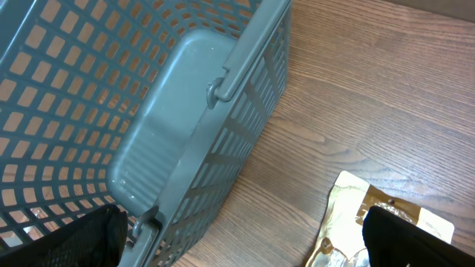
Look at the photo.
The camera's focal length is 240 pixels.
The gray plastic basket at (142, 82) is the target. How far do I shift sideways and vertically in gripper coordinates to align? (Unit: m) left by 0.175; down by 0.036
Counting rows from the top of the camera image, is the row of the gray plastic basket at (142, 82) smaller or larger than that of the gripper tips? smaller
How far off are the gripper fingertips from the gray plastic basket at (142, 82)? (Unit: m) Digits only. 0.405
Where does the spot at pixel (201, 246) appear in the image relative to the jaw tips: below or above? below
